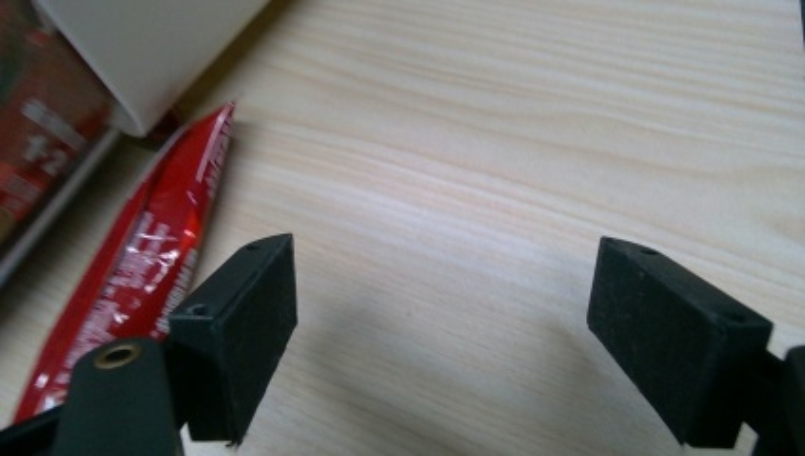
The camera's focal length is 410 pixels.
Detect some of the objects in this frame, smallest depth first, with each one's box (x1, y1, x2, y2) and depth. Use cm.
1. red package: [0, 0, 112, 256], 10.1 cm
2. red snack packet: [15, 103, 234, 422], 10.8 cm
3. white box: [36, 0, 268, 137], 11.5 cm

